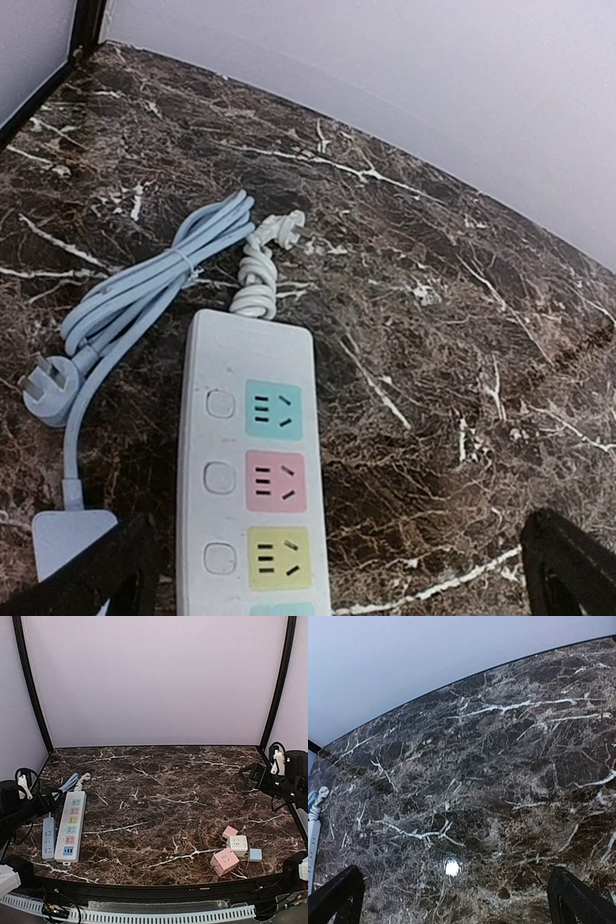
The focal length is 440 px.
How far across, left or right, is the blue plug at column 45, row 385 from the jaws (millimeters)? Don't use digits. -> One hundred fifty-seven millimetres to the left
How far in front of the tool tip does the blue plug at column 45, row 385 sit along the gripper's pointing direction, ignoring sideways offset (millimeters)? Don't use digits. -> One hundred millimetres
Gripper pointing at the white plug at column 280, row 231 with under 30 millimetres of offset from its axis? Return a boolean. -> False
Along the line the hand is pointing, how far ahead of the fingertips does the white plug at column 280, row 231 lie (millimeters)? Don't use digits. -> Two hundred seventy-one millimetres
